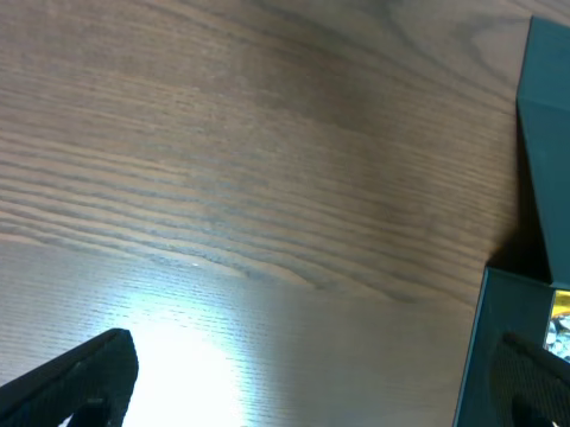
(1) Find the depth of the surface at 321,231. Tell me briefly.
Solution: 33.6 cm.
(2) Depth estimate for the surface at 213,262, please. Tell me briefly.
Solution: Estimated at 32.6 cm.
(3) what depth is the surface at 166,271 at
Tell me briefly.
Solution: About 32.2 cm from the camera.
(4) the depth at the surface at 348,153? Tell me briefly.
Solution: 33.5 cm or so.
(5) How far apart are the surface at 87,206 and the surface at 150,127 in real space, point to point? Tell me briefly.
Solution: It's about 7.9 cm.
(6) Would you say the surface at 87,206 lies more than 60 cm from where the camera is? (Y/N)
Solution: N
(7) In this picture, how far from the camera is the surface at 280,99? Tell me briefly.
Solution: It's about 32.5 cm away.
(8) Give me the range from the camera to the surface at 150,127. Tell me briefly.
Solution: Roughly 31.3 cm from the viewpoint.
